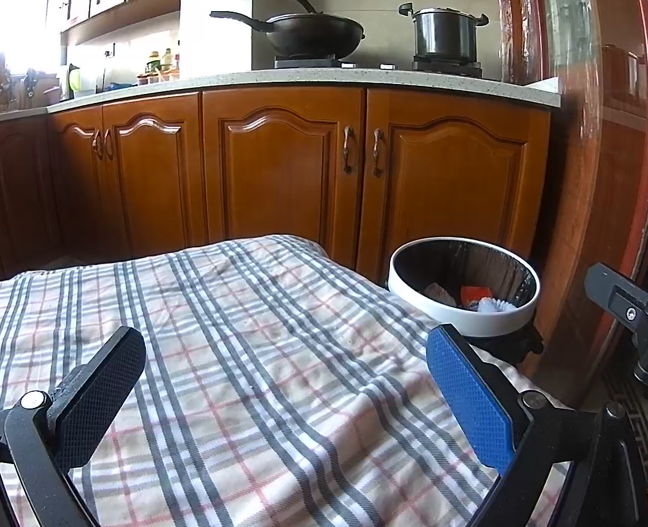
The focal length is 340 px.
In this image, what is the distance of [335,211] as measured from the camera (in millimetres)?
857

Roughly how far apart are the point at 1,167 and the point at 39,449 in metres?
1.54

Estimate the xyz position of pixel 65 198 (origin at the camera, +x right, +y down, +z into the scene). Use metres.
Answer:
(-1.121, -0.259, 1.168)

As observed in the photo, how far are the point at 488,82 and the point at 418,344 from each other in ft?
1.97

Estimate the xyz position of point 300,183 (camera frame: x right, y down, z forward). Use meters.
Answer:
(-0.059, -0.203, 0.855)

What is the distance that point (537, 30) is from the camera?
2.320 ft

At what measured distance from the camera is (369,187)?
809 mm

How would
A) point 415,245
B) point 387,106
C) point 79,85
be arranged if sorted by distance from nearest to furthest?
point 415,245
point 387,106
point 79,85

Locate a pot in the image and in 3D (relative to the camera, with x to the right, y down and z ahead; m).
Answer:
[444,31], at (0.366, -0.636, 0.766)

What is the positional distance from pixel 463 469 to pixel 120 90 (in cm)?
123.9

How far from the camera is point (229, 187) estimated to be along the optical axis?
91.6cm

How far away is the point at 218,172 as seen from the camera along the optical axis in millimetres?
909

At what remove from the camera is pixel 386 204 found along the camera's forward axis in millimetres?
817

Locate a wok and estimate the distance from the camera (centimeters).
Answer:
(305, 31), 83.1 centimeters

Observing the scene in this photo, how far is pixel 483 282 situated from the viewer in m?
0.49

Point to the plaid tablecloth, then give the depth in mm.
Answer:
(244, 365), 282 mm

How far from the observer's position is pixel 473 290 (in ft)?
1.54

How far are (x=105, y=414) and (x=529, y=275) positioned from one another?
0.47 meters

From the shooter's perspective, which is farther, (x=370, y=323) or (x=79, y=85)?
(x=79, y=85)

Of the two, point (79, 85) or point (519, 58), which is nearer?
point (519, 58)
